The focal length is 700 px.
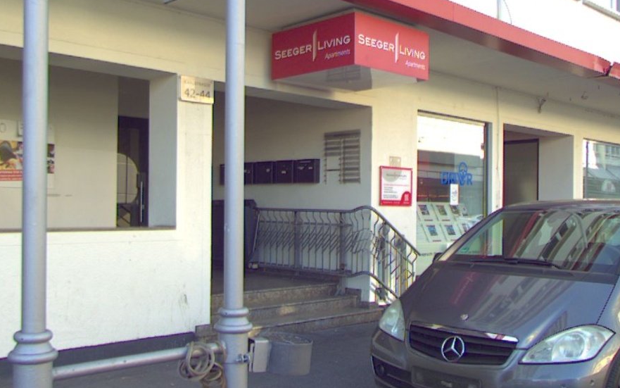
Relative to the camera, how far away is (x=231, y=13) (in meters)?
2.84

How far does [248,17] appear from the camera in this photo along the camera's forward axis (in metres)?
2.79

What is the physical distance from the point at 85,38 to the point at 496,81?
23.3ft

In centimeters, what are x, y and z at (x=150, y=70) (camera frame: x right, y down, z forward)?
(-161, -120, 699)

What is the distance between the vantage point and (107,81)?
28.2 feet

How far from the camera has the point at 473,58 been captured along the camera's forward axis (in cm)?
953

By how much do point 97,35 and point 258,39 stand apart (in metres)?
4.02

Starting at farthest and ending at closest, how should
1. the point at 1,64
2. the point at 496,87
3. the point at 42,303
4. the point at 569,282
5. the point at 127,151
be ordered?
the point at 496,87 > the point at 127,151 > the point at 1,64 > the point at 42,303 > the point at 569,282

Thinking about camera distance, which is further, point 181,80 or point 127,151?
point 127,151

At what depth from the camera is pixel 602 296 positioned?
453cm

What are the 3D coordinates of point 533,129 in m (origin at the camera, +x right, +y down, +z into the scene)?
(4.27, -1.18, 13.69)

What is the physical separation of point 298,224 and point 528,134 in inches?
252

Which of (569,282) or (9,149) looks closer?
(569,282)

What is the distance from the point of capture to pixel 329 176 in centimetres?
966

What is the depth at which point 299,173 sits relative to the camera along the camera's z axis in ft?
32.1

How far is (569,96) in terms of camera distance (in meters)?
12.9

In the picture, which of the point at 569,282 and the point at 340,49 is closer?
the point at 569,282

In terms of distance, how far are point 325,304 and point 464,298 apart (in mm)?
4077

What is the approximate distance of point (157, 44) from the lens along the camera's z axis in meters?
6.78

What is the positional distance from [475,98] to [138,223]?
613 centimetres

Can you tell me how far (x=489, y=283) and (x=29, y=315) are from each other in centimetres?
377

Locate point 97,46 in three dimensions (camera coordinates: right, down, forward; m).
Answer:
(-1.94, -1.29, 6.30)

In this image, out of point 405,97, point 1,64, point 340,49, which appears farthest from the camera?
point 405,97
